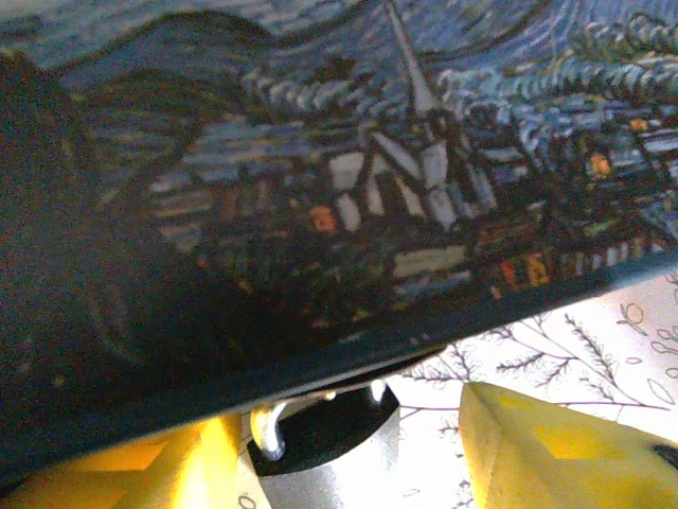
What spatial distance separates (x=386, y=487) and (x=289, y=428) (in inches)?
1.19

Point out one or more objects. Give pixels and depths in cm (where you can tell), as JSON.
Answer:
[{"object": "tin", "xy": [350, 191]}, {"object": "small dark grey padlock", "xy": [323, 440], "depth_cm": 9.0}]

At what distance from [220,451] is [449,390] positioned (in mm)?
68

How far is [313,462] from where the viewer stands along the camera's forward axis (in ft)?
0.28

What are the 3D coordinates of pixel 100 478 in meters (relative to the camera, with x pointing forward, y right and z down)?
(0.054, -0.032, 0.030)

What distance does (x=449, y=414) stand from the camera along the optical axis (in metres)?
0.12

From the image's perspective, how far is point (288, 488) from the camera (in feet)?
0.29

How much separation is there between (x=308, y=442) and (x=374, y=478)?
0.064 ft

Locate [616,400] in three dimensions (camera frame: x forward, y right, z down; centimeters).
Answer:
(12.9, 8.6, 4.6)

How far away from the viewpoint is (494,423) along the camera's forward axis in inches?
2.84

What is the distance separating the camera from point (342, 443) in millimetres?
89

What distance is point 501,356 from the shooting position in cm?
12.4

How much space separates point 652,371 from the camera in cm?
13.5

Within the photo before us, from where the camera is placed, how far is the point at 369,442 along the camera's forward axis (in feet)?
0.30

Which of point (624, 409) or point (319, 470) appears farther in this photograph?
point (624, 409)

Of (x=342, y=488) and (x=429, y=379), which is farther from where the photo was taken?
(x=429, y=379)
